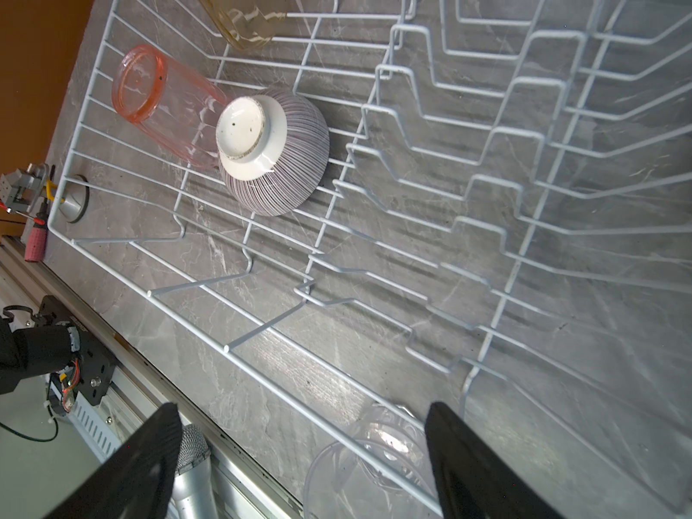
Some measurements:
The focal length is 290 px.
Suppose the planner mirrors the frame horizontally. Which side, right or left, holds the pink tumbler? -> right
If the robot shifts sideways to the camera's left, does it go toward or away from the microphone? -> toward
